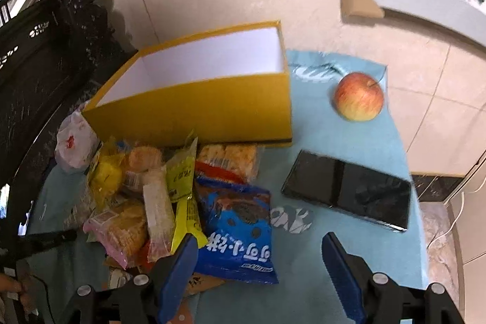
Vertical direction in the photo, the black phone to the red apple: up.
The red apple, as compared with the blue cookie packet, is found further to the right in the image.
To reach the open yellow box at (201, 99), the black phone would have to move horizontally in the image, toward the left.
the on-screen vertical direction for getting the blue cookie packet to the open yellow box at (201, 99) is up
